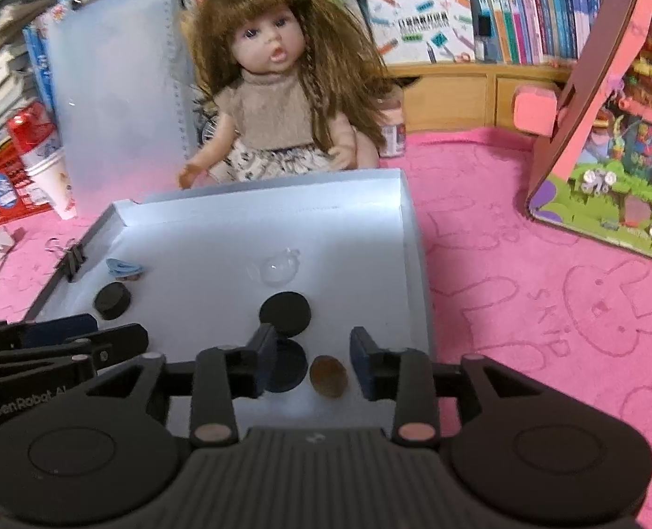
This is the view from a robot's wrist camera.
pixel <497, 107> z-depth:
35.1 centimeters.
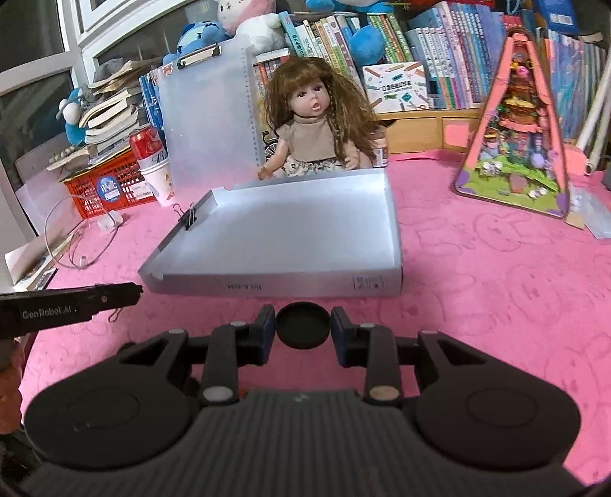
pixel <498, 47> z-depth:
37.6 centimeters.
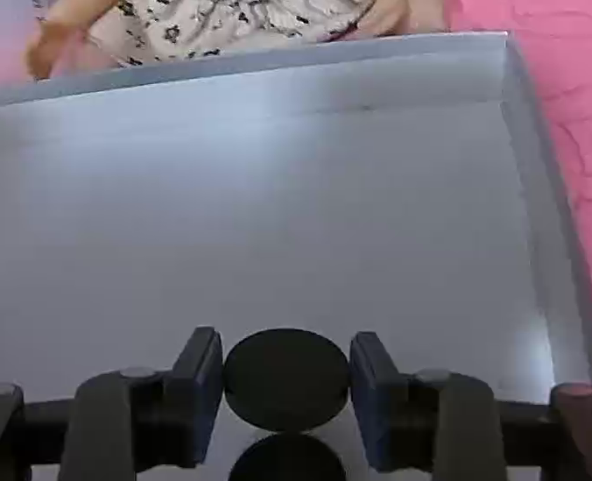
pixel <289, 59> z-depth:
25.3 centimeters.
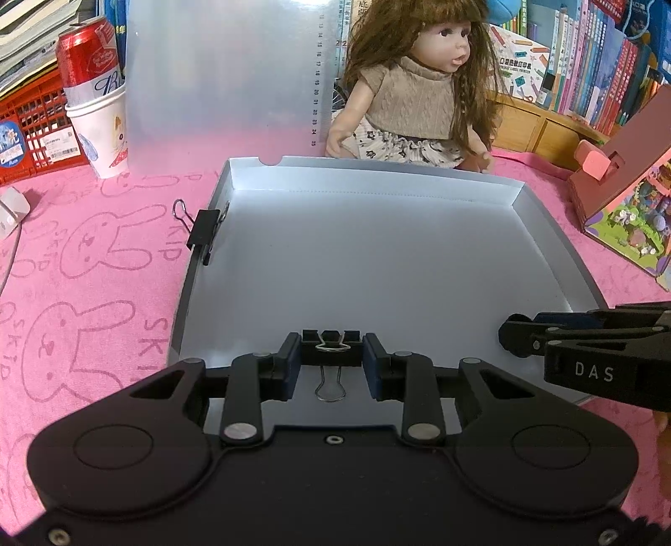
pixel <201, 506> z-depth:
3.7 centimeters.
